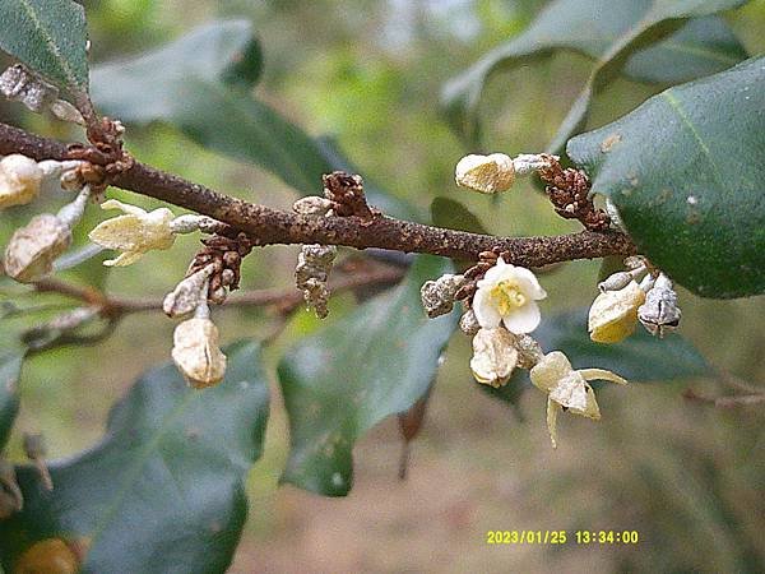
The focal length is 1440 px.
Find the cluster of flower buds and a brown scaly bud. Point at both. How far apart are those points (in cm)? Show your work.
Cluster of flower buds: at (510, 334), depth: about 19.4 cm
Brown scaly bud: at (573, 195), depth: about 19.7 cm
Offset across the image: about 2.1 cm
Depth offset = 19.7 - 19.4 = 0.3 cm
Total distance = sqrt(offset across the image^2 + depth offset^2) = sqrt(2.1^2 + 0.3^2) = 2.1 cm
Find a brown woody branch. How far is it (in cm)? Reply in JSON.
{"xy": [237, 299], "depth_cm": 30.9}
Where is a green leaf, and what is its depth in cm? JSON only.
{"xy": [221, 107], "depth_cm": 30.6}
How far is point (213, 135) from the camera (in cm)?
30.2
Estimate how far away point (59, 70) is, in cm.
19.9
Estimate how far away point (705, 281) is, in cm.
18.6
